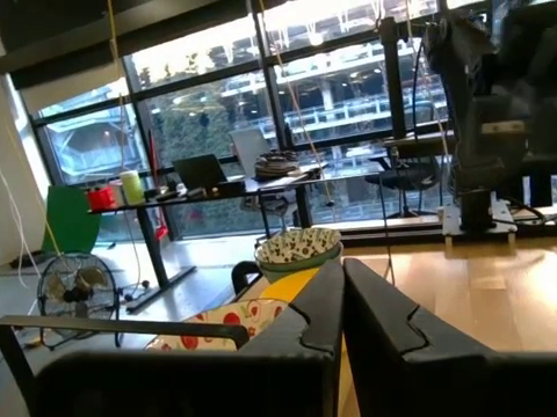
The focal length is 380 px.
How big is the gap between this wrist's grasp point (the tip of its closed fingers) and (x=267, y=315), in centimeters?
25.0

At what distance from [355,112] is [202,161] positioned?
1.458 m

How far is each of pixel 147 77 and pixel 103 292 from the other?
2089mm

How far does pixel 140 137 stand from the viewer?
12.441 feet

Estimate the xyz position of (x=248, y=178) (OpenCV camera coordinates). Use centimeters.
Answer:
(-19.5, -20.0, 257.3)

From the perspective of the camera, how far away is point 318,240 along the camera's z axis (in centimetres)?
54.7

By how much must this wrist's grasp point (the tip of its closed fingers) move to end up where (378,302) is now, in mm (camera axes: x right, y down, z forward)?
(1, -1, -35)

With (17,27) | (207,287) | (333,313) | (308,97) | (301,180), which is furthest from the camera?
(17,27)

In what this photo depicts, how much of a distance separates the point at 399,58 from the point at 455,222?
80.0 centimetres

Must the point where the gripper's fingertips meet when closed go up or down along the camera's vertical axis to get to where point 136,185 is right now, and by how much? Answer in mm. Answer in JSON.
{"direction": "up", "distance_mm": 171}

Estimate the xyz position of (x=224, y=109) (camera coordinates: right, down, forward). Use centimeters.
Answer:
(-49.3, -92.0, 354.1)

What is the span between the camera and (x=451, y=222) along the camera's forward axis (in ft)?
2.402

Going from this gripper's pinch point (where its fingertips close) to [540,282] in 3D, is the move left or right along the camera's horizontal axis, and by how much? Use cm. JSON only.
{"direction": "right", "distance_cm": 34.8}

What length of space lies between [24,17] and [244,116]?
227.6cm

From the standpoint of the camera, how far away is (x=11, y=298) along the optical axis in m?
3.264

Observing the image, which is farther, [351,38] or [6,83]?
[6,83]

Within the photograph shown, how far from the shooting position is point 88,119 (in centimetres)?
390.7

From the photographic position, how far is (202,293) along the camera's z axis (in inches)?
111.14

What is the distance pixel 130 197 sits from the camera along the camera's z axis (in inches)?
101.99

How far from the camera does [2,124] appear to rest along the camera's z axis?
151.96 inches

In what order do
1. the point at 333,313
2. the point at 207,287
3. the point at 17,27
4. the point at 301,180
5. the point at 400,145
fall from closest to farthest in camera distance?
1. the point at 333,313
2. the point at 400,145
3. the point at 301,180
4. the point at 207,287
5. the point at 17,27

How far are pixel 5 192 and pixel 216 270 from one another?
2348 mm

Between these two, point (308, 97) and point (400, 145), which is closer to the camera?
point (400, 145)

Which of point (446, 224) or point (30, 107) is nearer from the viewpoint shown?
point (446, 224)

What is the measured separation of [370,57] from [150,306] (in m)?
2.606

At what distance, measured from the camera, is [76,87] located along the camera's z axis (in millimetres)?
3782

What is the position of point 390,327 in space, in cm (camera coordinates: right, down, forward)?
(1.9, 2.1, 6.3)
